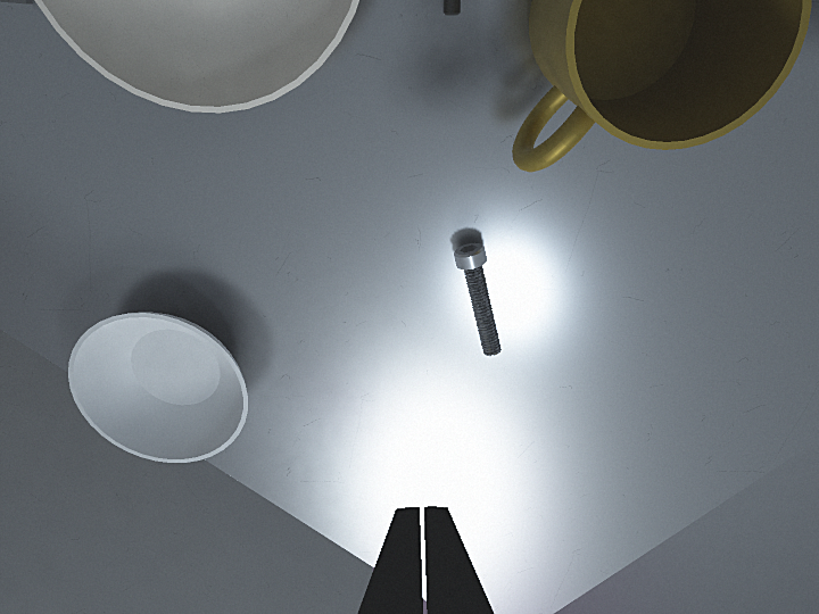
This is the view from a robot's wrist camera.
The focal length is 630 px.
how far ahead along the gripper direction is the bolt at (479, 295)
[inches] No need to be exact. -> 10 in
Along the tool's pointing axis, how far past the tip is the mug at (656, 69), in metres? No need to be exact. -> 0.26 m
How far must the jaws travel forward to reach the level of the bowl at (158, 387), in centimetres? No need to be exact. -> 27 cm
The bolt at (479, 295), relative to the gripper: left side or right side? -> Right
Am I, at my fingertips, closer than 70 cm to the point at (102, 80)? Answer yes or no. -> Yes
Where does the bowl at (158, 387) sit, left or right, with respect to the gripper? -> Left
